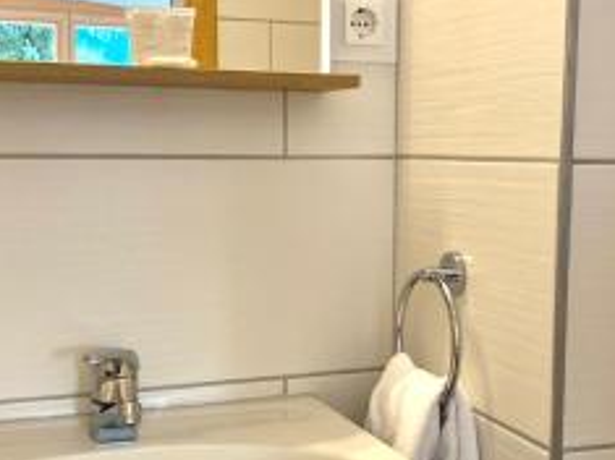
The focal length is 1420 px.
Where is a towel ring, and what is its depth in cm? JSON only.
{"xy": [448, 294], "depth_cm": 148.6}
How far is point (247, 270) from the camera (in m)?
1.571
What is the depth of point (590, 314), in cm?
132.2
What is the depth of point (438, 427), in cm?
146.9
